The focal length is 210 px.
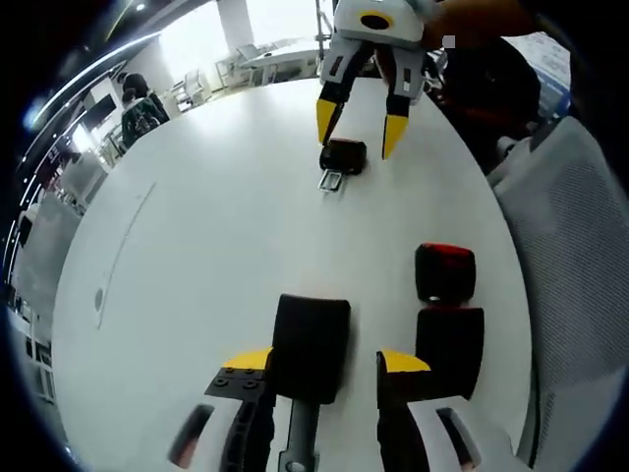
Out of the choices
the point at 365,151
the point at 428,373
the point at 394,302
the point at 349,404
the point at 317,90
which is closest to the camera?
the point at 428,373

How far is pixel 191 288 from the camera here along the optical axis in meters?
0.182

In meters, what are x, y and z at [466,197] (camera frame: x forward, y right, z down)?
(0.204, 0.171, -0.065)

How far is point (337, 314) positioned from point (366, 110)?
0.362m

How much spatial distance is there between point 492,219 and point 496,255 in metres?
0.049

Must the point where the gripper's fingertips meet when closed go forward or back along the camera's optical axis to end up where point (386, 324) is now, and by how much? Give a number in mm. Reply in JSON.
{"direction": "forward", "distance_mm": 36}

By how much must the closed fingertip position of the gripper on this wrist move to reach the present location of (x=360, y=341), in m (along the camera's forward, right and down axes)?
(0.032, 0.024, 0.011)

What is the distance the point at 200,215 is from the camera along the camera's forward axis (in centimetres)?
22.8

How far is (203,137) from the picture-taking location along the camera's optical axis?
34.9 cm

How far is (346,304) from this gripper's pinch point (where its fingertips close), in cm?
3.2

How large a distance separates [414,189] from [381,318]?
0.147 m

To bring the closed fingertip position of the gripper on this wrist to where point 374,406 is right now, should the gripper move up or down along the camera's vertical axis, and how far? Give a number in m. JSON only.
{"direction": "down", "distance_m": 0.059}

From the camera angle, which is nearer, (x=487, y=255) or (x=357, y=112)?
(x=487, y=255)

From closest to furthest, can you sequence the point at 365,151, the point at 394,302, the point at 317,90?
the point at 394,302 < the point at 365,151 < the point at 317,90

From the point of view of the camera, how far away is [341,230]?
196mm

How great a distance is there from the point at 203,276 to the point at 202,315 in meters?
0.040

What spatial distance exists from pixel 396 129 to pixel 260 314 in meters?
0.206

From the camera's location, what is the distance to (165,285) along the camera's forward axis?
18.6 cm

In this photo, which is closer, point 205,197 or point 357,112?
point 205,197

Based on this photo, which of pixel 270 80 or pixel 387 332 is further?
pixel 270 80

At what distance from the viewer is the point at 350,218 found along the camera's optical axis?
20.2 centimetres

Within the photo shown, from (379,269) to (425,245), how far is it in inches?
1.73

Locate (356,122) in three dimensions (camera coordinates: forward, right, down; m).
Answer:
(0.294, 0.052, -0.212)

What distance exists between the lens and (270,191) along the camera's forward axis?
23.1cm

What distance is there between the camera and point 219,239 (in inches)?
8.13

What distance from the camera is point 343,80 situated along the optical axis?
0.498 feet

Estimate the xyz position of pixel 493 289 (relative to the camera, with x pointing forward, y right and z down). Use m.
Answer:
(0.151, 0.164, 0.038)
